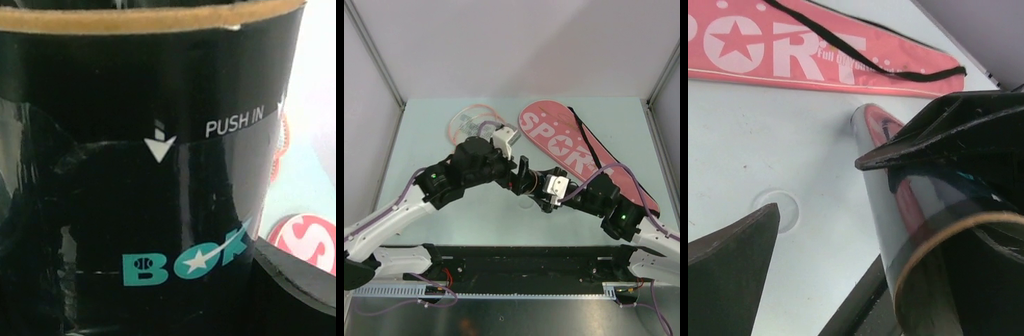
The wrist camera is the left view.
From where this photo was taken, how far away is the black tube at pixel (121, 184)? roughly 6.8cm
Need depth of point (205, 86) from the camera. roughly 6.4cm
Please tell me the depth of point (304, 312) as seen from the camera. roughly 6.6cm
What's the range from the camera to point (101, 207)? roughly 6.9cm
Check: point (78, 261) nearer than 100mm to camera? yes
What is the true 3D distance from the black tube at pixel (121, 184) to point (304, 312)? roughly 3.5cm
